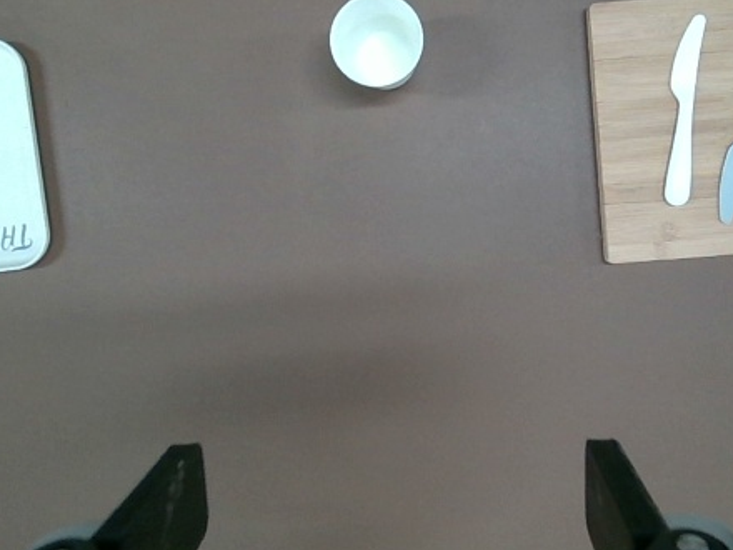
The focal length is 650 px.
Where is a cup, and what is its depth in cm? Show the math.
Pixel: (375, 34)
Opposite edges: (330, 40), (422, 40)
Span in the image = 422 - 330 = 92 px
Real span: about 7.6 cm
Distance = focal length * real span / span in the image = 650 * 7.6 / 92 = 53.7 cm
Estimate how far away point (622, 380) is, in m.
0.61
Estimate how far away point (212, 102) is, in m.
0.61
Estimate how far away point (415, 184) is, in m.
0.61
